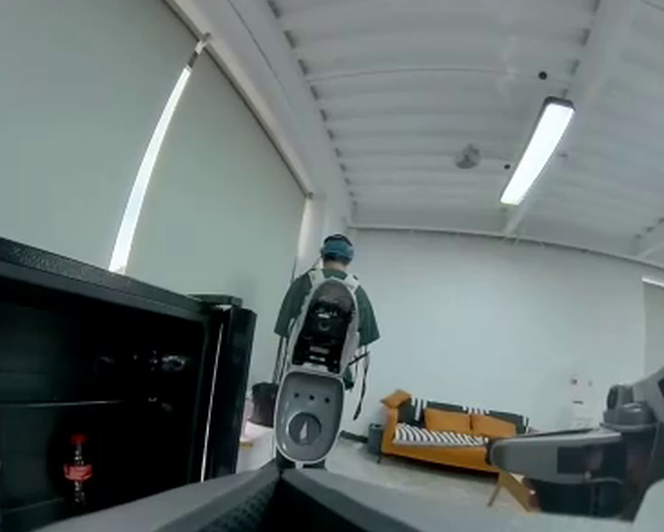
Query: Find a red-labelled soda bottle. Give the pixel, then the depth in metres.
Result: (77, 471), 0.3m
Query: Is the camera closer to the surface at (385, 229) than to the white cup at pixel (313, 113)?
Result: Not in frame.
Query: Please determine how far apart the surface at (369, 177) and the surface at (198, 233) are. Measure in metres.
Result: Around 2.2m.
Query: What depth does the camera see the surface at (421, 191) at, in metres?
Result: Around 3.2m.
